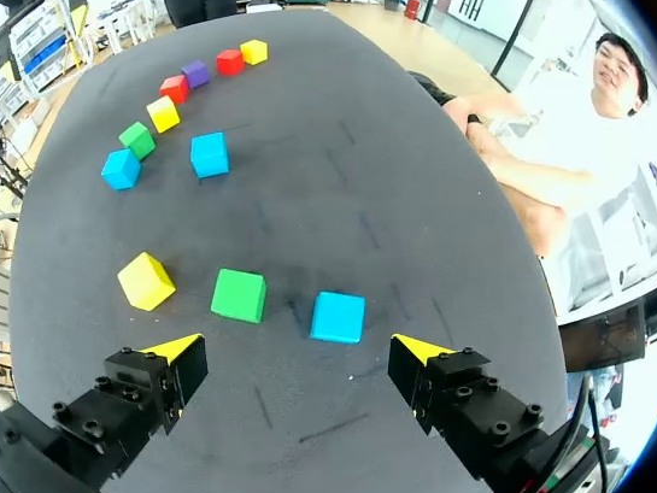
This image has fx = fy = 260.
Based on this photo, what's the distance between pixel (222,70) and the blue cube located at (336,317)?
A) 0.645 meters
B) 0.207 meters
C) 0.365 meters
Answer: C
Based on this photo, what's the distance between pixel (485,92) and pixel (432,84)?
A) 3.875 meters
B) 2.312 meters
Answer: B
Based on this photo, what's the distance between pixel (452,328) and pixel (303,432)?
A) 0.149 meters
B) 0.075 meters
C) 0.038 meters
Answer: A
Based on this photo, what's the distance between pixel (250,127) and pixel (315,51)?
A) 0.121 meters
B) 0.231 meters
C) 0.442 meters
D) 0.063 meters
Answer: B
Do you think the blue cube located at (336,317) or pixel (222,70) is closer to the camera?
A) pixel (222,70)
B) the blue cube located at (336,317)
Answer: B
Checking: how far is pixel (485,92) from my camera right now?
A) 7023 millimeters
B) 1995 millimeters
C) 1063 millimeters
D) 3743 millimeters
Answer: B
